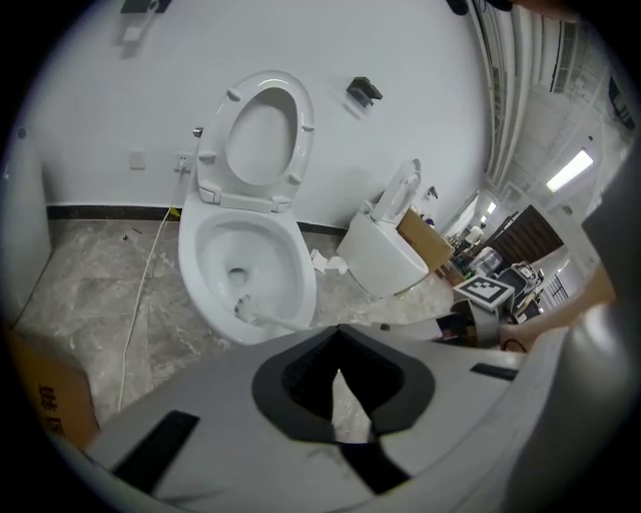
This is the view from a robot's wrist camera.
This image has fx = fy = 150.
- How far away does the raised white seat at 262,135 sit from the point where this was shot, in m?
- 0.394 metres
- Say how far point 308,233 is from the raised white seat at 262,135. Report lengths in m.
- 0.914 metres
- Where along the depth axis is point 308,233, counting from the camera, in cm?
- 127.9 centimetres
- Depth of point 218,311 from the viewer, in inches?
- 8.6 inches
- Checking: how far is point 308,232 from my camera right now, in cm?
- 128.6 centimetres
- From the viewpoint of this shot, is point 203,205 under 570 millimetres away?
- yes
